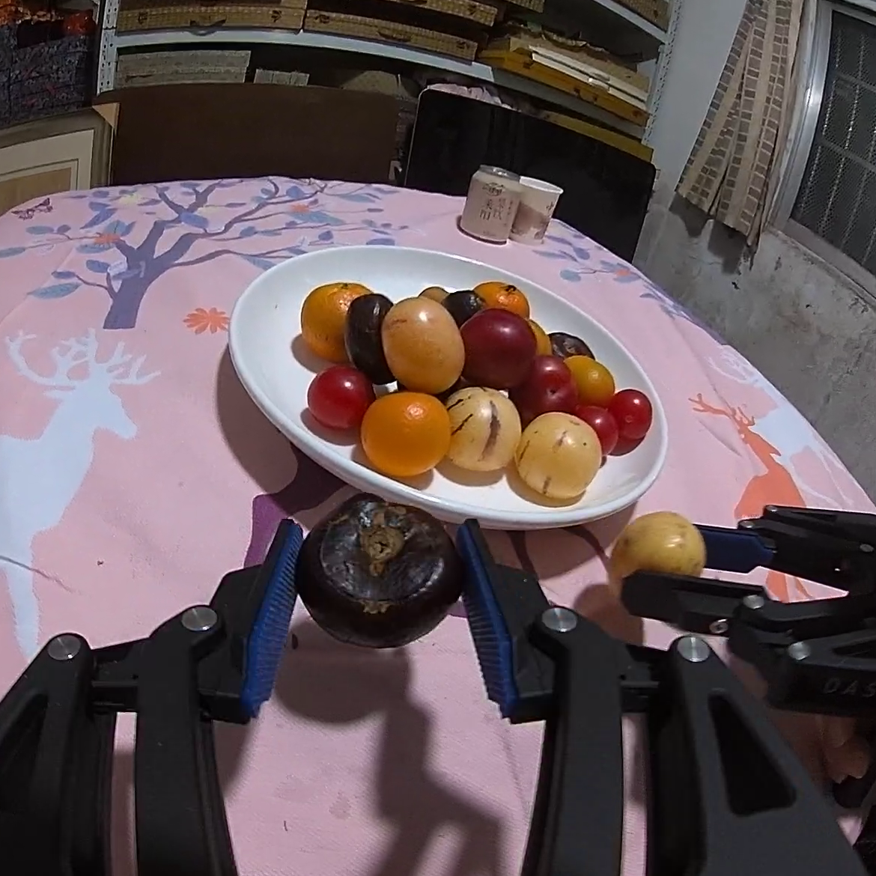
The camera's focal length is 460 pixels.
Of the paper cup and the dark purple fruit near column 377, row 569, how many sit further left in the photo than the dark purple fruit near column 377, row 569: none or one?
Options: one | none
none
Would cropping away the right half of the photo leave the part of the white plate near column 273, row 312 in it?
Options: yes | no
yes
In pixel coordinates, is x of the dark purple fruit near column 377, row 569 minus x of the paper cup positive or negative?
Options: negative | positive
negative
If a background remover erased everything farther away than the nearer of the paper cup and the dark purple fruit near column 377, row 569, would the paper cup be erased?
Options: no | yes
yes
